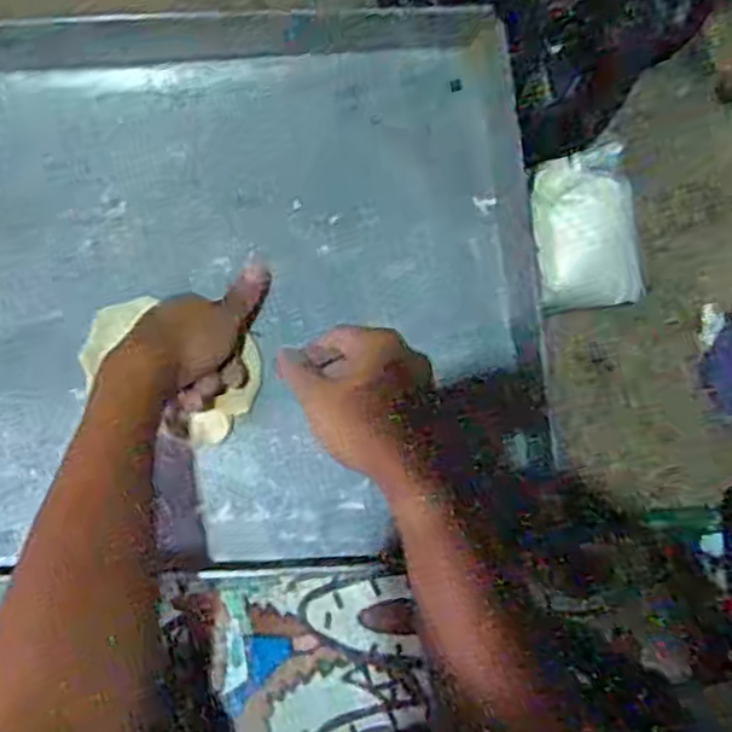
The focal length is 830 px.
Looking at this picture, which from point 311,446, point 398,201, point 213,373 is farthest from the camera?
point 398,201

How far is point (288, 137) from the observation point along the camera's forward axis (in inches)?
26.00

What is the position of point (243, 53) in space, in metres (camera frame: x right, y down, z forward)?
(-0.101, -0.249, 0.668)

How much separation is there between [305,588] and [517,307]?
0.25 metres

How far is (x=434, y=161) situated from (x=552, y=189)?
0.300 ft

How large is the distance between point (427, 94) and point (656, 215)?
0.661 feet

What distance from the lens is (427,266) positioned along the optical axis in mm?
634

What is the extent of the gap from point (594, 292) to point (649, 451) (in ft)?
0.38

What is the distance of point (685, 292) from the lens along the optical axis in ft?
2.21

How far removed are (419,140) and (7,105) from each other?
32.0cm

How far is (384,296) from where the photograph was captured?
632mm

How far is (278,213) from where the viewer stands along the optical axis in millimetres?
643

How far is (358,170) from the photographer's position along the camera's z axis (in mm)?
660

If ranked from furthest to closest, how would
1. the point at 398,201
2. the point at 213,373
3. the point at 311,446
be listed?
the point at 398,201 > the point at 311,446 > the point at 213,373

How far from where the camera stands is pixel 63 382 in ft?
1.90

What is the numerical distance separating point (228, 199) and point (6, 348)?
0.20 metres

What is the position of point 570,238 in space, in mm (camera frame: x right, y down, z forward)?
(137, -87, 606)

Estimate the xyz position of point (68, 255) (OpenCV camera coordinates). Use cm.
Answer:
(-22.7, -8.4, 60.8)

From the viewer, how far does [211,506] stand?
22.00 inches

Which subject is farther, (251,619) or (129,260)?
(129,260)

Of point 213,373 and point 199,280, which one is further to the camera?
point 199,280

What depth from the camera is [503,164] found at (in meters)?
0.64

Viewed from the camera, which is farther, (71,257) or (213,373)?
(71,257)
